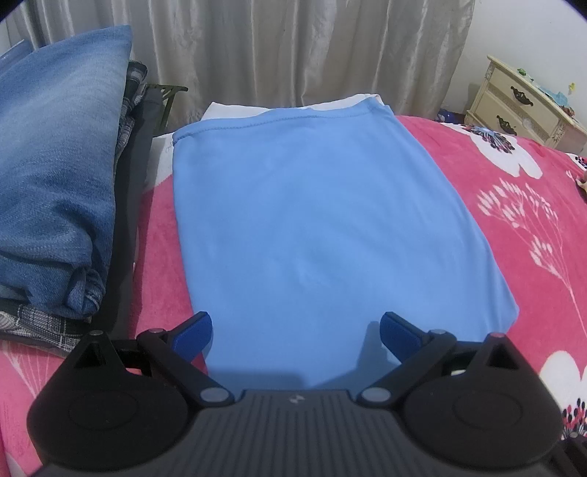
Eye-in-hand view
- distance camera to point (137, 140): 7.5 inches.
- larger camera distance point (431, 66) or point (487, 303): Point (431, 66).
- point (186, 155) range from camera: 8.9 inches.
